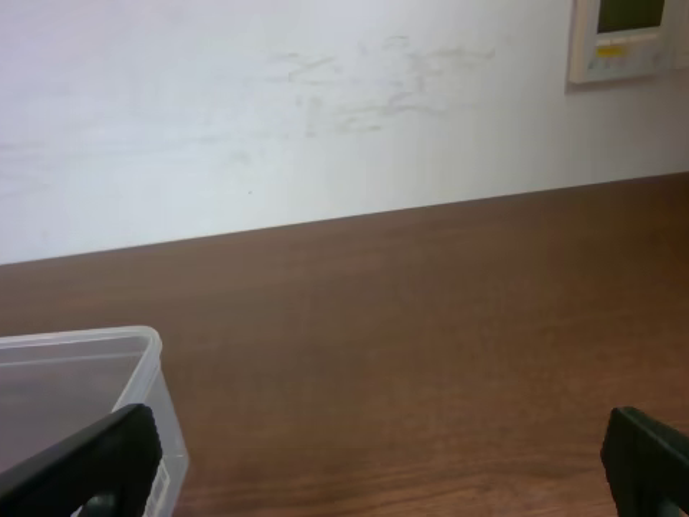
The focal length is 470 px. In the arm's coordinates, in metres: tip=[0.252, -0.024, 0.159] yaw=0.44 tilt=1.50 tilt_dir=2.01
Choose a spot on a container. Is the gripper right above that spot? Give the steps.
Container: at (15, 389)
Going straight down, the gripper lands: below the image
Error right in the image ≈ -0.226 m
Error up in the image ≈ 0.136 m
Image right, in the arm's axes = (cos(yaw), sin(yaw)) = (cos(0.44), sin(0.44)) = (0.905, 0.426)
Image up, in the arm's axes = (-sin(yaw), cos(yaw)) = (-0.426, 0.905)
Move = error right × image right + error up × image up = -0.226 × (0.905, 0.426) + 0.136 × (-0.426, 0.905) = (-0.262, 0.027) m
New position = tip + move = (0.252, -0.024) + (-0.262, 0.027) = (-0.010, 0.003) m
Distance to move = √((-0.262)² + 0.027²) = 0.263 m
Lined up (within 0.02 m)? 0.263 ≥ 0.02, so no
